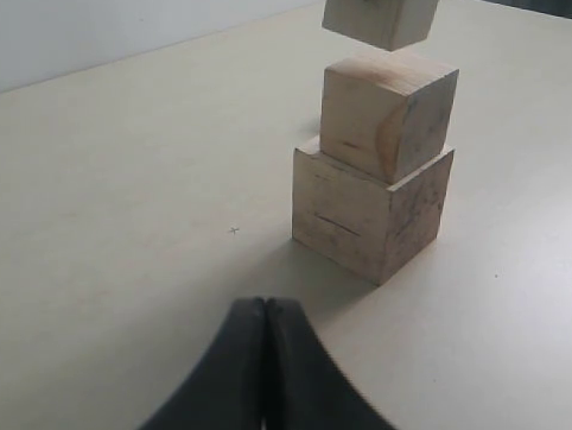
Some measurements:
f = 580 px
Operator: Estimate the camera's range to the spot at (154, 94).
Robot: 645 millimetres
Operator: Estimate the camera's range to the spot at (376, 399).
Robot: 322 millimetres
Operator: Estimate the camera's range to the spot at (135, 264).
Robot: 408 millimetres
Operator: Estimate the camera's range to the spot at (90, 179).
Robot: 498 millimetres
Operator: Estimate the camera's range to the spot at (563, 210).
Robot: 453 millimetres
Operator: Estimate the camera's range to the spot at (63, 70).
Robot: 694 millimetres
